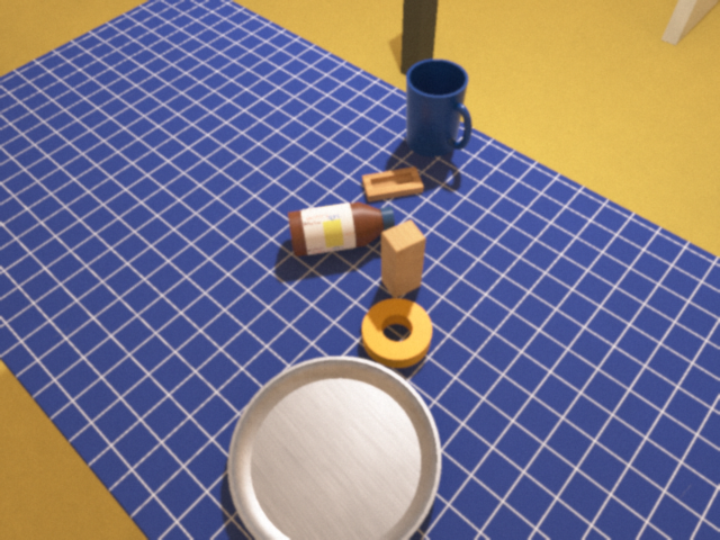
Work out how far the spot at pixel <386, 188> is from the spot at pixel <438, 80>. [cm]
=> 15.8 cm.
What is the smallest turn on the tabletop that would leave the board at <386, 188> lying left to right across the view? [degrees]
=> 12 deg.
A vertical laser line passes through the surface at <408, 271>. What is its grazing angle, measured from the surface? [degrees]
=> 0 deg.
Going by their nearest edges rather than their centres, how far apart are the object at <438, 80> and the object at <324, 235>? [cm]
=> 12.2 cm.
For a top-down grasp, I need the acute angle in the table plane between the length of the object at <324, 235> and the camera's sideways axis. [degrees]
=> 10 deg.
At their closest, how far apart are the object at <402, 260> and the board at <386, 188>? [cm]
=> 10.8 cm.
